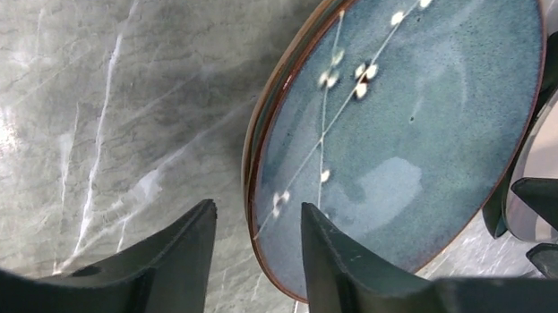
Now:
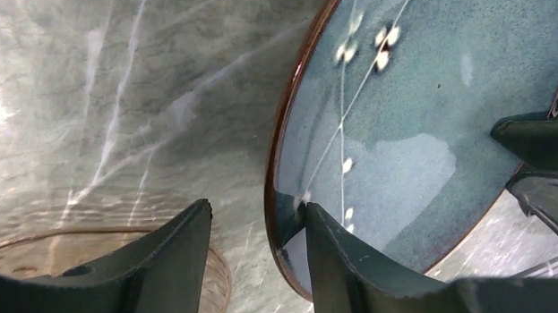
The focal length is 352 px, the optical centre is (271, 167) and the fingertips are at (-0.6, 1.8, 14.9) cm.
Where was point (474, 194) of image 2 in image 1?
[442, 221]
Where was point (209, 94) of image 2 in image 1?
[171, 169]
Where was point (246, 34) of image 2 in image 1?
[200, 117]
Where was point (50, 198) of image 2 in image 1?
[37, 271]
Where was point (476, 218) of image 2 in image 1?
[444, 243]
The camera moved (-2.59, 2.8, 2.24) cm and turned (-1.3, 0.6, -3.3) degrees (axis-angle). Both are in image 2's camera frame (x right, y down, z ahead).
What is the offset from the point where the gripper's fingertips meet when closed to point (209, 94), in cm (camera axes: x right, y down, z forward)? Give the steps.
Match in image 1: (171, 169)
Lens distortion: small
Without the rotation = (171, 169) rotated by (1.3, -0.6, 3.3) degrees = (167, 155)
Parallax in y = 155 - 94 = 61 px
Pixels from centre = 155 - 167 = -12 px
Depth = (focal length * move down - pixels from centre * move ahead) / parallax = (352 * 2.8 - (-12) * 2.24) / 61 = (985.6 - (-26.88)) / 61 = 1012.48 / 61 = 16.6 cm
Right of the camera = (x - centre x) * depth / focal length = (209 - 271) * 16.6 / 352 = -2.9 cm
Down from the camera = (y - centre y) * depth / focal length = (94 - 167) * 16.6 / 352 = -3.4 cm
From the fingertips = (right, down, depth) - fingertips = (-2.9, -3.4, 16.6) - (-0.6, 1.8, 14.9) = (-2.3, -5.2, 1.7) cm
Between the fingers? no
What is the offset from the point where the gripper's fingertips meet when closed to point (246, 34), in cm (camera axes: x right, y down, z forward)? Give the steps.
Match in image 1: (200, 117)
Lens distortion: small
Without the rotation = (200, 117) rotated by (1.3, -0.6, 3.3) degrees = (199, 105)
Parallax in y = 105 - 34 = 71 px
Pixels from centre = 105 - 167 = -62 px
Depth = (focal length * move down - pixels from centre * move ahead) / parallax = (352 * 2.8 - (-62) * 2.24) / 71 = (985.6 - (-138.88)) / 71 = 1124.48 / 71 = 15.8 cm
Right of the camera = (x - centre x) * depth / focal length = (246 - 271) * 15.8 / 352 = -1.1 cm
Down from the camera = (y - centre y) * depth / focal length = (34 - 167) * 15.8 / 352 = -6.0 cm
From the fingertips = (right, down, depth) - fingertips = (-1.1, -6.0, 15.8) - (-0.6, 1.8, 14.9) = (-0.5, -7.8, 0.9) cm
Between the fingers? no
